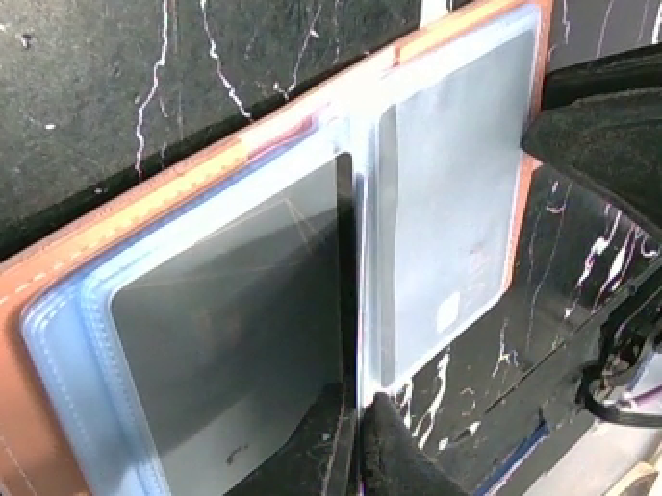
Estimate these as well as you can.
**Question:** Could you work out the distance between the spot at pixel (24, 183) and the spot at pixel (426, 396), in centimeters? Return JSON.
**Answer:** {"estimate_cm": 17.2}

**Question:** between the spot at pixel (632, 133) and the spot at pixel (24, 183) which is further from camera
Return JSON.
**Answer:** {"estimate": "spot at pixel (632, 133)"}

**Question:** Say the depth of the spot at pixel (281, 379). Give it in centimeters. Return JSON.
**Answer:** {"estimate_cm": 16.1}

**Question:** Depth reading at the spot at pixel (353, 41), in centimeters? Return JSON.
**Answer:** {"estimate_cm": 14.4}

